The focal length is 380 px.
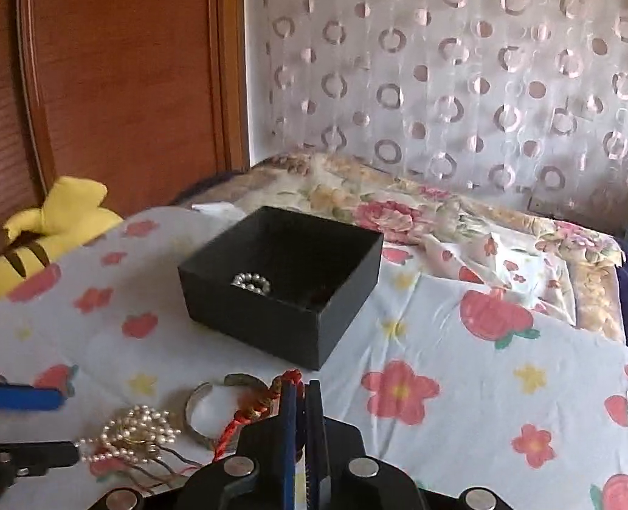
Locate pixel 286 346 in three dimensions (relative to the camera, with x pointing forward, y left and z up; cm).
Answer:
(26.5, 2.0, -6.6)

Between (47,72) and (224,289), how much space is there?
843 mm

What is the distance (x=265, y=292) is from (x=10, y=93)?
0.833 meters

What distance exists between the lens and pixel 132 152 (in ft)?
3.283

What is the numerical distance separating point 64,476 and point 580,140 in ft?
7.144

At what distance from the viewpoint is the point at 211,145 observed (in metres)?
1.319

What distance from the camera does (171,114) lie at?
1098 mm

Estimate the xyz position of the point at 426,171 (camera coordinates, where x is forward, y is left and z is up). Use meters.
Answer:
(2.017, -0.631, 0.478)

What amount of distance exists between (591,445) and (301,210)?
1.013 metres

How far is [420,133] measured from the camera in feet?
6.327

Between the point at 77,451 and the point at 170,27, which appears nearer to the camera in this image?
the point at 77,451

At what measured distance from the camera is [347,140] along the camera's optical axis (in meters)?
2.133

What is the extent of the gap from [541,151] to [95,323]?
2042 mm

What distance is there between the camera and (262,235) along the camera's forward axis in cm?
37.6

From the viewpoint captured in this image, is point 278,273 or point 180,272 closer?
point 180,272

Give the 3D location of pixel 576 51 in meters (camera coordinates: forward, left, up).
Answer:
(1.314, -1.292, 1.059)

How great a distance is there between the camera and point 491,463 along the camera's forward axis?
0.194 m

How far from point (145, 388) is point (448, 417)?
0.220 metres

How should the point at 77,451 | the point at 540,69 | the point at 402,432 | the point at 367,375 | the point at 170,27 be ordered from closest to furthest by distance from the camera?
the point at 77,451 → the point at 402,432 → the point at 367,375 → the point at 170,27 → the point at 540,69

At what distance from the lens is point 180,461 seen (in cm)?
19.6

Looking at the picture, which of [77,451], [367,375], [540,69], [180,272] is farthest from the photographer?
[540,69]

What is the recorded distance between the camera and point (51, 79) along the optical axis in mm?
676

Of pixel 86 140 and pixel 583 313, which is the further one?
pixel 86 140
